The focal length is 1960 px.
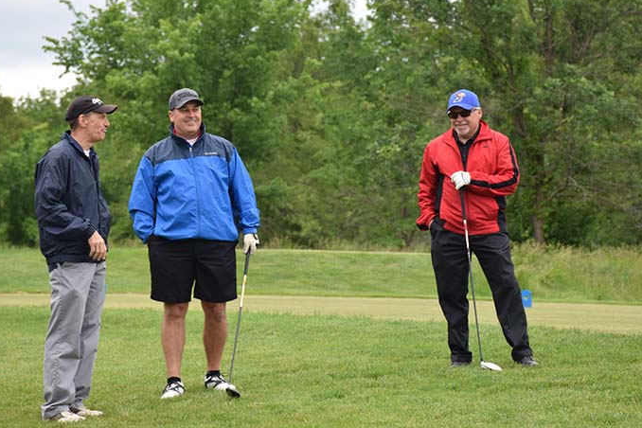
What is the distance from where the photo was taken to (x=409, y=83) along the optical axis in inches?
2564

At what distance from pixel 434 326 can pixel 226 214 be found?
286 inches

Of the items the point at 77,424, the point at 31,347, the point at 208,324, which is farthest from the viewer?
the point at 31,347

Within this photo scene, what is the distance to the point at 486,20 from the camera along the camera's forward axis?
180 ft

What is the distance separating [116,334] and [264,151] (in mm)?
39115

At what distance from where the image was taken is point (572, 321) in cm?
2165

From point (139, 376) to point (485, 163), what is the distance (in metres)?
3.20

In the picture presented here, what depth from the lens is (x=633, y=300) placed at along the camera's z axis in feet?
103

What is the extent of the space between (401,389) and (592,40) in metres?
43.1

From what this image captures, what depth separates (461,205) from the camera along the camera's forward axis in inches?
597

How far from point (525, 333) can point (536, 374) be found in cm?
109

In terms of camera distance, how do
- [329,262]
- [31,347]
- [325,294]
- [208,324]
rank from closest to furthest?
[208,324] → [31,347] → [325,294] → [329,262]

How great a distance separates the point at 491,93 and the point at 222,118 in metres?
7.89

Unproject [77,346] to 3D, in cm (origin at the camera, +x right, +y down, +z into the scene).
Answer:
(-152, 82, 1224)

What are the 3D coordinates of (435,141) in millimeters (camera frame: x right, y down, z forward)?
(894, -568, 15358)

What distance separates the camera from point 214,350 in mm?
13843

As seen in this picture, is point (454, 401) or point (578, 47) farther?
point (578, 47)

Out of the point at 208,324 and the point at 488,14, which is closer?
the point at 208,324

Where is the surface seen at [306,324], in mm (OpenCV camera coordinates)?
(-160, 1203, 21383)

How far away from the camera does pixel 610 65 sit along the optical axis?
54740 millimetres

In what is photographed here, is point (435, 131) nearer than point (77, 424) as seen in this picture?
No

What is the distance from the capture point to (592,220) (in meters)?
65.0

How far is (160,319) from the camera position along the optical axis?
907 inches
